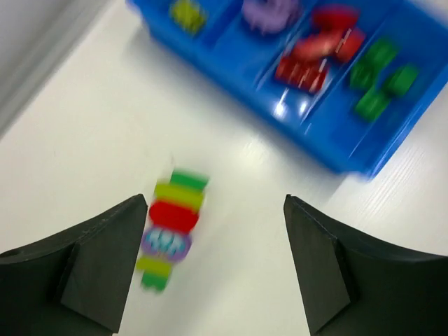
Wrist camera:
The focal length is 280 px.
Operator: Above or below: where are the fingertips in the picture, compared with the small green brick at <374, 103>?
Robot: below
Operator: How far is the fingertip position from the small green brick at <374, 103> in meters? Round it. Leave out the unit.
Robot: 0.31
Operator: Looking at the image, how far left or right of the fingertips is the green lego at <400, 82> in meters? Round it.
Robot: 0.23 right
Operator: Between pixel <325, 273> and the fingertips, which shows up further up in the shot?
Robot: the fingertips
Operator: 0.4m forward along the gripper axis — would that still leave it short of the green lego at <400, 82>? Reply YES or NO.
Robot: NO
